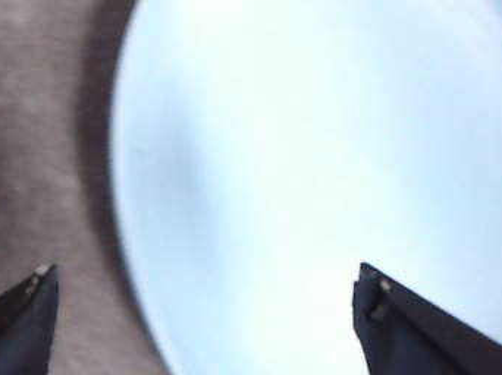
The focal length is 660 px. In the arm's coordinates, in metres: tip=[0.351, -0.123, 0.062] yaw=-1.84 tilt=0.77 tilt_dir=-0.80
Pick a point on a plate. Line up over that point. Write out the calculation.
Plate: at (353, 85)
Going straight down, the gripper lands at: (143, 299)
Error right in the picture ≈ 0.082 m
Error up in the picture ≈ 0.076 m
Picture right, in the arm's axes = (cos(yaw), sin(yaw)) = (cos(-1.84), sin(-1.84)) = (-0.266, -0.964)
Picture up, in the arm's axes = (-sin(yaw), cos(yaw)) = (0.964, -0.266)
Move = error right × picture right + error up × picture up = 0.082 × (-0.266, -0.964) + 0.076 × (0.964, -0.266) = (0.051, -0.099) m
New position = tip + move = (0.351, -0.123) + (0.051, -0.099) = (0.402, -0.222) m
Distance to move = √(0.051² + (-0.099)²) = 0.111 m
Lined up before moving (within 0.02 m)? 0.111 ≥ 0.02, so no
